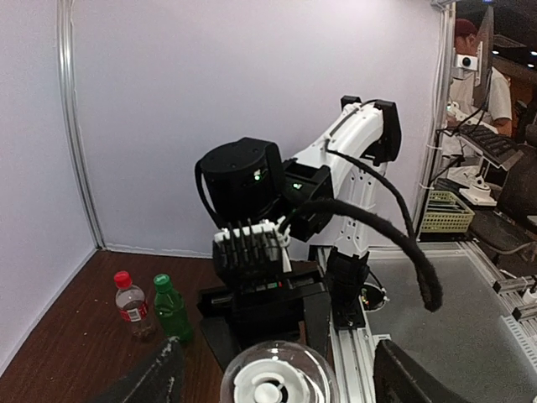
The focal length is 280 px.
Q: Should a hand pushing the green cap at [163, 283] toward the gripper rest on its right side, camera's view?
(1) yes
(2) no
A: 2
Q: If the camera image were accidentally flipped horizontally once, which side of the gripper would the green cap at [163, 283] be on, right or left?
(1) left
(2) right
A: 2
